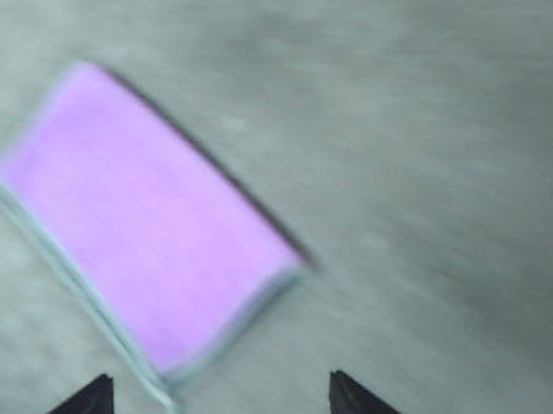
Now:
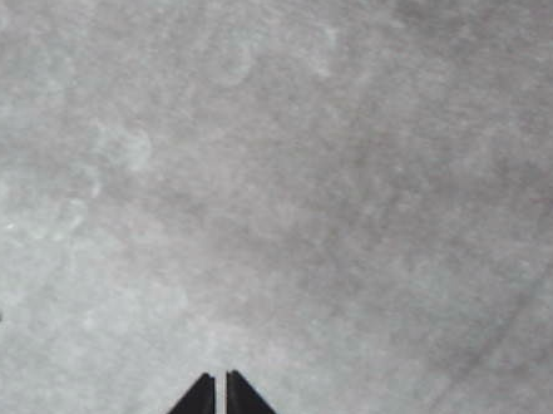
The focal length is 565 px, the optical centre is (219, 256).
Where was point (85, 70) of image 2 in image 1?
[472, 205]
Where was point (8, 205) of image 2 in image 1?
[400, 269]
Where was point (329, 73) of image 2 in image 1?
out of view
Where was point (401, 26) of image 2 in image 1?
out of view
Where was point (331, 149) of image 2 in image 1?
out of view
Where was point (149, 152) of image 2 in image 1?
[505, 260]
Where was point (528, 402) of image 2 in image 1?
out of view
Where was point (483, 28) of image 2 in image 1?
out of view
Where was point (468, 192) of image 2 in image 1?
out of view
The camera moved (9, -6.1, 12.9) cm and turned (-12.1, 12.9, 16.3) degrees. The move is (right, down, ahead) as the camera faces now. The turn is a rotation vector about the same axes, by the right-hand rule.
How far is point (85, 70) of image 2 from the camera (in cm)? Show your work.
Same point in image 1: (472, 205)
Lens distortion: small
With the camera's turn undone = (472, 205) rotated by (12.1, -12.9, -16.3) degrees = (301, 38)
Parallax in x = 301 - 85 = 216 px
Pixels from centre = 301 - 219 = 82 px
Depth = (focal length · move right - pixels from centre · move ahead) / parallax = (565 · 9 - 82 · 12.9) / 216 = (5085 - 1057.8) / 216 = 4027.2 / 216 = 18.6 cm
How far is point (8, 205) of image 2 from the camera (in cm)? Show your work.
Same point in image 1: (400, 269)
Lens distortion: small
With the camera's turn undone = (400, 269) rotated by (12.1, -12.9, -16.3) degrees = (251, 119)
Parallax in x = 251 - 8 = 243 px
Pixels from centre = 251 - 219 = 32 px
Depth = (focal length · move right - pixels from centre · move ahead) / parallax = (565 · 9 - 32 · 12.9) / 243 = (5085 - 412.8) / 243 = 4672.2 / 243 = 19.2 cm
